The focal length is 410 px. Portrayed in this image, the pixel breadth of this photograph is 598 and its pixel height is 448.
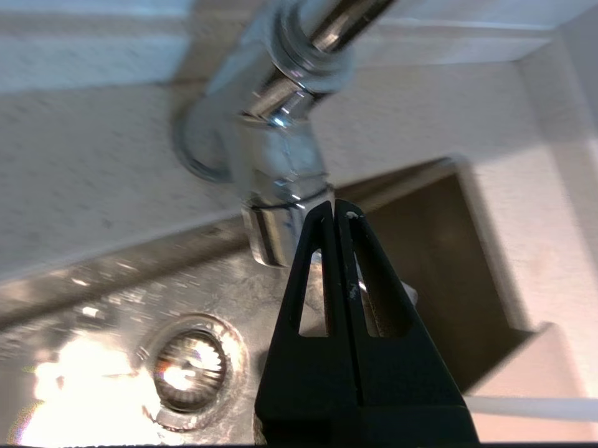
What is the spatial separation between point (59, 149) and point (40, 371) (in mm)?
258

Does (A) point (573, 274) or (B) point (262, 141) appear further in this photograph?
(A) point (573, 274)

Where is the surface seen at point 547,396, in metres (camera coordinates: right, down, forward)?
(0.237, 0.164, 0.375)

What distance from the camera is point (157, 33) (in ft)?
0.691

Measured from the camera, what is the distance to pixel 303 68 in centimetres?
16.2

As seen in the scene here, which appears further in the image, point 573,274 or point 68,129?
point 573,274

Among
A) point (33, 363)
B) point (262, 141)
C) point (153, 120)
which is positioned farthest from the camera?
point (33, 363)

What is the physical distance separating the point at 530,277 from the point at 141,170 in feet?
1.290

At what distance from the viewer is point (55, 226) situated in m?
0.205

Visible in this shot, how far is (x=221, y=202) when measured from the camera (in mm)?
255

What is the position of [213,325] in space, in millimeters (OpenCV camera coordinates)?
(-96, 115, 454)

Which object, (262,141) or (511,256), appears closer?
(262,141)

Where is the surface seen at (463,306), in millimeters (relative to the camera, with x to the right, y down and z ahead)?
(155, 78, 377)

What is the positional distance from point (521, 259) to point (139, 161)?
1.251 ft

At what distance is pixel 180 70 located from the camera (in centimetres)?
24.5

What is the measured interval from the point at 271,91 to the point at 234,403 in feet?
1.260

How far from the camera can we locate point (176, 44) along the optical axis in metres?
0.222

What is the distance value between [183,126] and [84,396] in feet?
0.959

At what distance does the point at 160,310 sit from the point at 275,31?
35.0cm

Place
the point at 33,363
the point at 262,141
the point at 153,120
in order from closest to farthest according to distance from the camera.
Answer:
the point at 262,141
the point at 153,120
the point at 33,363

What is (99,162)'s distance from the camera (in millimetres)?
221

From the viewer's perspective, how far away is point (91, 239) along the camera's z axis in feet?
0.699

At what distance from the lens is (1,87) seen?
19.8 cm
